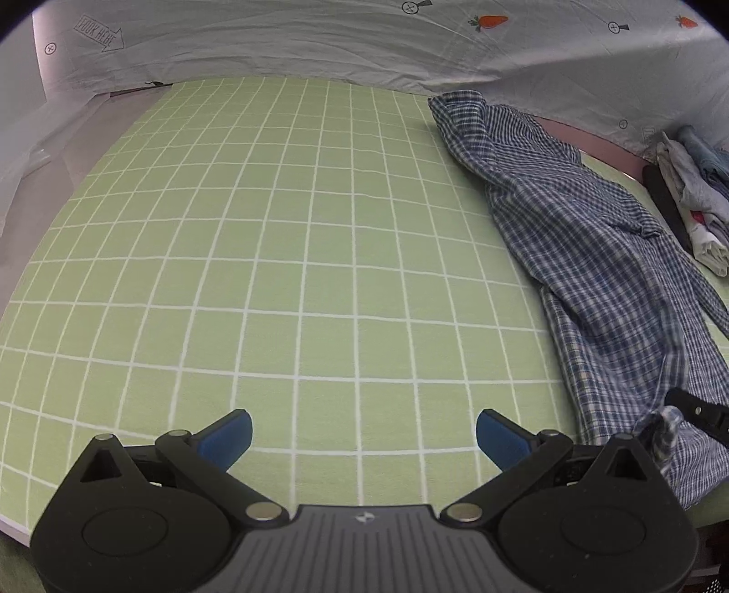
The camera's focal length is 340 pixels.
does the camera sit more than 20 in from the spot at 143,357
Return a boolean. False
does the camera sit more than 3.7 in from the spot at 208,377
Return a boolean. True
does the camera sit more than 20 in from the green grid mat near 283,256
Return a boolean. False
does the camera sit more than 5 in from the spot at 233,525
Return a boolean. False
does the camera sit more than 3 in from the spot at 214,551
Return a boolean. False
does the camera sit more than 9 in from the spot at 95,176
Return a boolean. True
